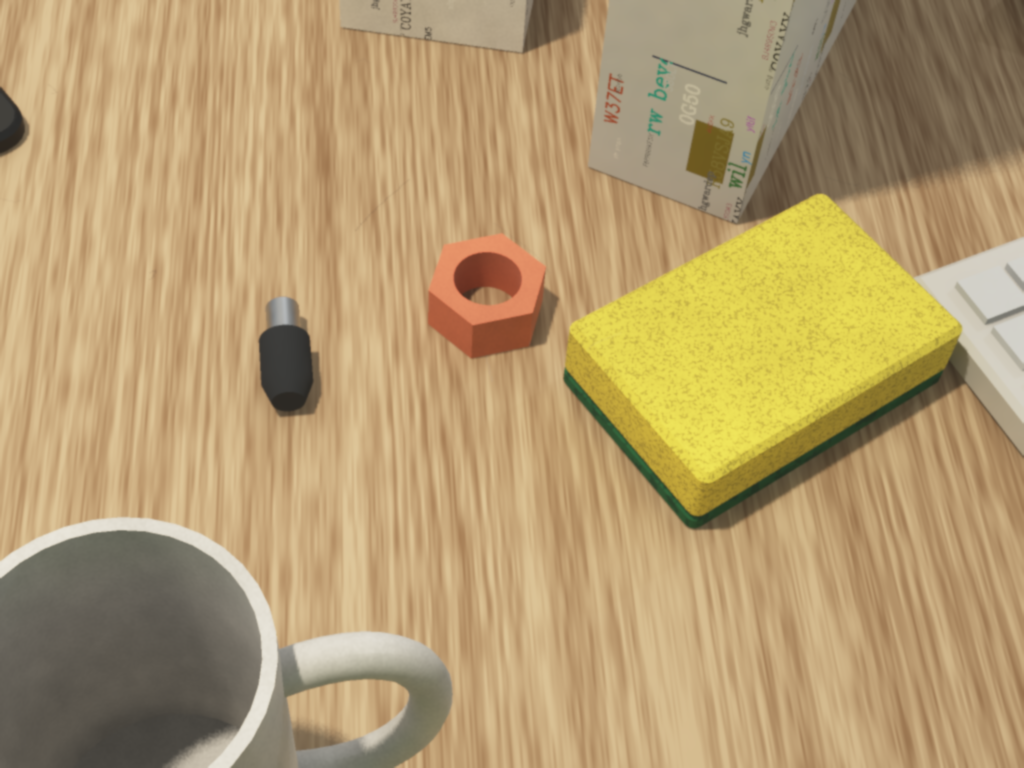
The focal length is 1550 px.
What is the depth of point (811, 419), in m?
0.432
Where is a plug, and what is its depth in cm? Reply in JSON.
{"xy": [285, 356], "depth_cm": 44.9}
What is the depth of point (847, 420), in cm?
44.9
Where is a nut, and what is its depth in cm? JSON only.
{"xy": [492, 271], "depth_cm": 48.1}
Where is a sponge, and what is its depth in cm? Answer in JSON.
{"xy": [757, 357], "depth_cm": 44.2}
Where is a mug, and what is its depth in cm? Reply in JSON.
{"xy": [178, 660], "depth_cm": 37.0}
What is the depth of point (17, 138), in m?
0.509
